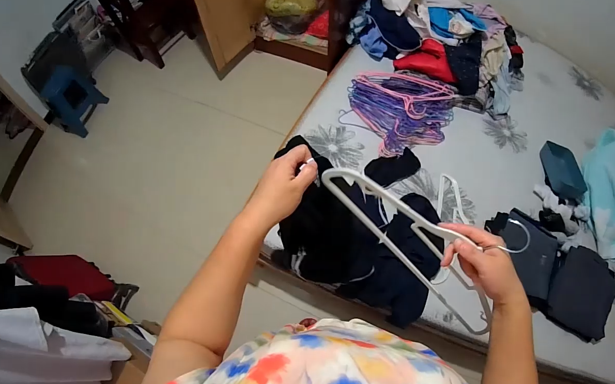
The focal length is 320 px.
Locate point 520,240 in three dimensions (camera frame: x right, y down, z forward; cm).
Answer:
(69.4, 15.2, 86.4)

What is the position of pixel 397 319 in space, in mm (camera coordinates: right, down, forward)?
(279, 406, 923)

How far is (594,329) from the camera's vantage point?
708mm

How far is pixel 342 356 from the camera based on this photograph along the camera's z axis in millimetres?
300

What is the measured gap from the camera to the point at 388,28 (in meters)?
1.20

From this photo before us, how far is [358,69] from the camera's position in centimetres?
131.0

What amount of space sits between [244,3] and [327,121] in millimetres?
1023

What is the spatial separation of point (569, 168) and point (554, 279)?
515 mm

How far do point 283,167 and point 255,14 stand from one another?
1800 mm

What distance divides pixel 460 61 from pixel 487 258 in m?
1.02

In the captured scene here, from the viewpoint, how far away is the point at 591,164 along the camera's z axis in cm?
97.3

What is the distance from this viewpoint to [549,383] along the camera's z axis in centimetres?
89.5

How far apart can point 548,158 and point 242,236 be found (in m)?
1.28

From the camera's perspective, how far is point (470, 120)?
3.883ft

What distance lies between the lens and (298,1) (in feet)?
5.63

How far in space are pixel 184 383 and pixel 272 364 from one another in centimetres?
9.2

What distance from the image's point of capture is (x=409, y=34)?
1.16 m

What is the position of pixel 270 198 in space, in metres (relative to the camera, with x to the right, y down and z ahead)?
(-0.049, 0.009, 0.417)
